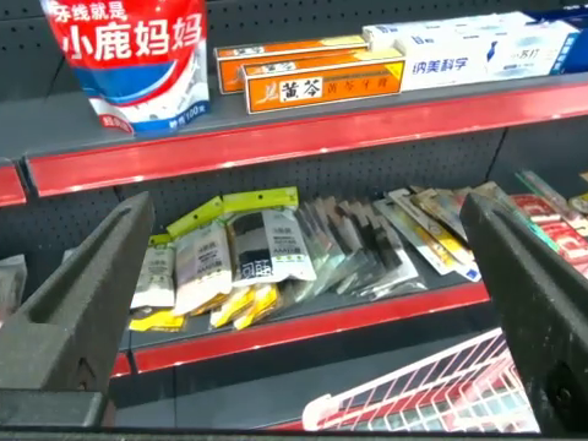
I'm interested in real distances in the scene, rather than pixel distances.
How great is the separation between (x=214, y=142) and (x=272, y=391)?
29.84 inches

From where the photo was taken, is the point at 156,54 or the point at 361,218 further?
the point at 361,218

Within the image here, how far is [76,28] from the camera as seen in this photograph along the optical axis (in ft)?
1.150

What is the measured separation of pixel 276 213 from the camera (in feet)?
2.512

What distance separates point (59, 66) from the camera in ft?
1.835

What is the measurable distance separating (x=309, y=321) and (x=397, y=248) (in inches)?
9.39

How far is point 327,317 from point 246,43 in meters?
0.482

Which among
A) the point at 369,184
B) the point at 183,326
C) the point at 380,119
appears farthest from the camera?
the point at 369,184

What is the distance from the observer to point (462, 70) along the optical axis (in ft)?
1.583

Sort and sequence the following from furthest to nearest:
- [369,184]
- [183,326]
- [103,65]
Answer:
[369,184]
[183,326]
[103,65]

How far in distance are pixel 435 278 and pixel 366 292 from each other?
133mm

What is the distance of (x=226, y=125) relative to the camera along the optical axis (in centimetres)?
43.1

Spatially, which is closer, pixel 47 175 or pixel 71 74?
pixel 47 175

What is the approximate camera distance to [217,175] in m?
0.806

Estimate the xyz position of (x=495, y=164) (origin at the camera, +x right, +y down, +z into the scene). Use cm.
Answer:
(47.9, -13.3, 99.2)

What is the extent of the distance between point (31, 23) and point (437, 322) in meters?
1.099

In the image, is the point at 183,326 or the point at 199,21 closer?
the point at 199,21

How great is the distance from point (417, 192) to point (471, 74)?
43.5 cm

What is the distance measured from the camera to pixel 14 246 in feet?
2.633

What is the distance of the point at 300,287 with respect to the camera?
71.9 centimetres

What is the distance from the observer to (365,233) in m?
0.811

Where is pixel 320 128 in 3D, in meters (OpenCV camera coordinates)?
(0.028, -0.101, 0.444)

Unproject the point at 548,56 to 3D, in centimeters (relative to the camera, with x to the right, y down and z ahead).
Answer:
(30.4, -19.6, 50.1)
